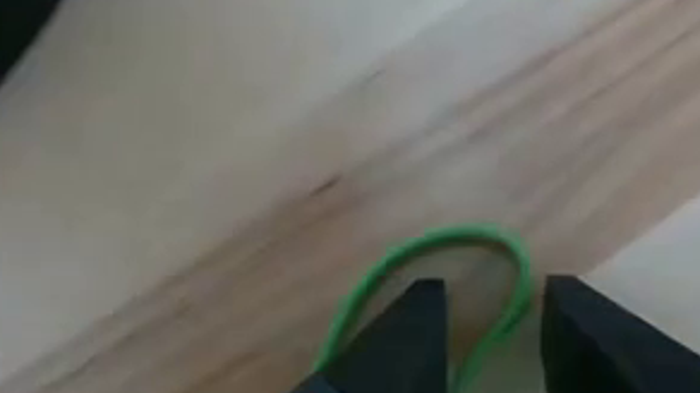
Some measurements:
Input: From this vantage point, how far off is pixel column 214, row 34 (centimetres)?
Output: 12.1
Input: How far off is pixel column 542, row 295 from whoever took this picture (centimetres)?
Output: 10.7
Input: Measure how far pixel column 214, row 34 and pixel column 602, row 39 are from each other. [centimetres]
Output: 5.8
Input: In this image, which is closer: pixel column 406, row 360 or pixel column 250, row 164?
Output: pixel column 406, row 360
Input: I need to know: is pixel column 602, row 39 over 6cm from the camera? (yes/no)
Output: yes
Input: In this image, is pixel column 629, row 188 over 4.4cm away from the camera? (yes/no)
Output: yes
